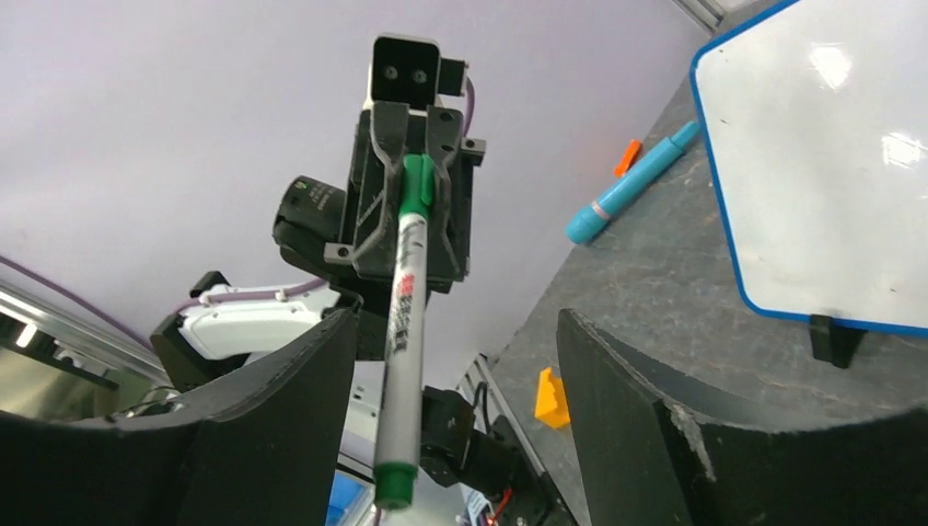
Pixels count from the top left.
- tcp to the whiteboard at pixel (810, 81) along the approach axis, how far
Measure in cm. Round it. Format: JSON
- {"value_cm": 18}
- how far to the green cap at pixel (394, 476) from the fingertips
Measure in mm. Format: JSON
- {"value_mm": 56}
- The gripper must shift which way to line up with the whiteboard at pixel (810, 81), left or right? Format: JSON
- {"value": "right"}
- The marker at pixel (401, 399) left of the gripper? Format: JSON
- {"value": true}
